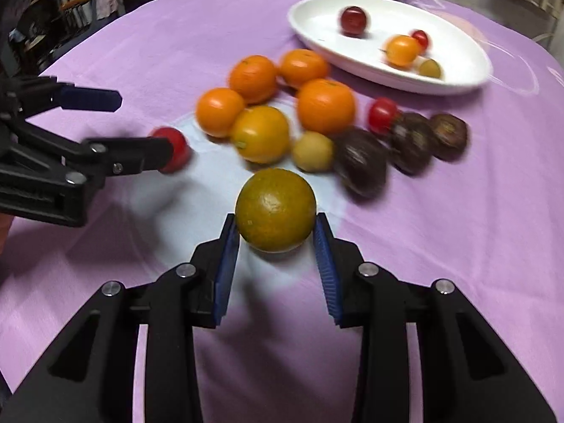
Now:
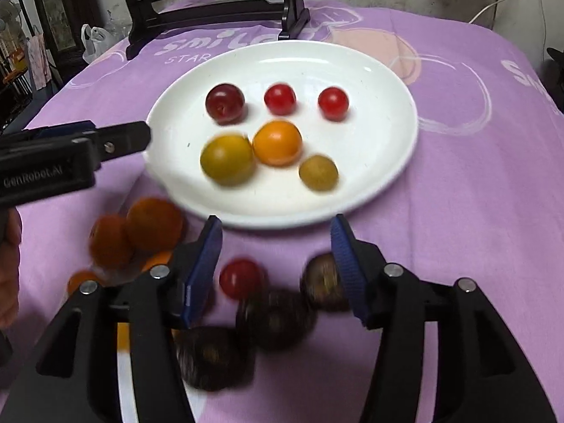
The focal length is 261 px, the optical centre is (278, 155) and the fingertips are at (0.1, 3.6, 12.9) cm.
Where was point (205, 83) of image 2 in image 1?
[329, 9]
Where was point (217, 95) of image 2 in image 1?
[352, 12]
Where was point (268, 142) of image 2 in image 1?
[395, 47]
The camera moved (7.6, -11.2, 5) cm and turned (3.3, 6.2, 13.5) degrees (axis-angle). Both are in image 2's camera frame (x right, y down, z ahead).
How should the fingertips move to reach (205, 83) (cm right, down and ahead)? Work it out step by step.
Match in image 1: (329, 9)
Lens distortion: too large to triangulate
Estimated depth ≈ 29.5 cm
Right of the camera ≈ -8.8 cm
Down from the camera ≈ -8.7 cm
Offset = (right, down, depth) - fingertips = (-8.8, -8.7, 29.5) - (0.1, 3.6, 12.9) = (-8.9, -12.3, 16.6) cm
Between the fingers? no
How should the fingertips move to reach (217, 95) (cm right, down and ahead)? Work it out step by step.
Match in image 1: (352, 12)
Lens distortion: too large to triangulate
Estimated depth ≈ 23.5 cm
Right of the camera ≈ -5.7 cm
Down from the camera ≈ -5.6 cm
Offset = (right, down, depth) - fingertips = (-5.7, -5.6, 23.5) - (0.1, 3.6, 12.9) = (-5.8, -9.2, 10.6) cm
Between the fingers? no
